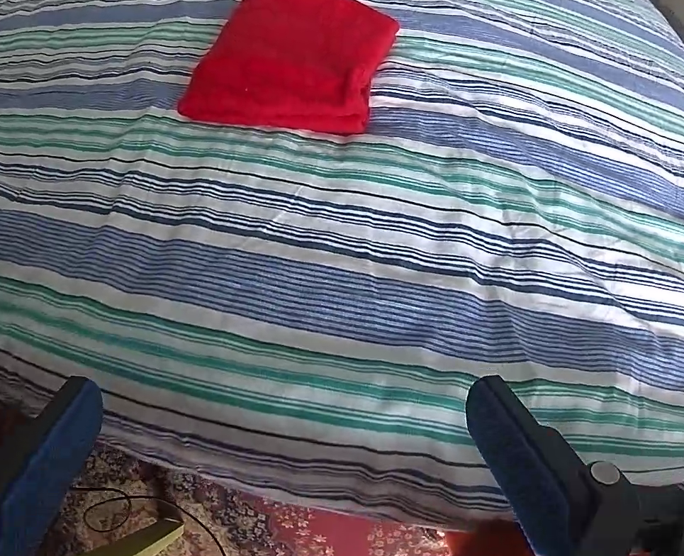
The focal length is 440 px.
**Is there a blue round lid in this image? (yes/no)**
No

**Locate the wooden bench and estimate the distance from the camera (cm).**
Wooden bench not visible

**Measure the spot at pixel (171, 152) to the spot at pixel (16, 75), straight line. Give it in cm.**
32.8 cm

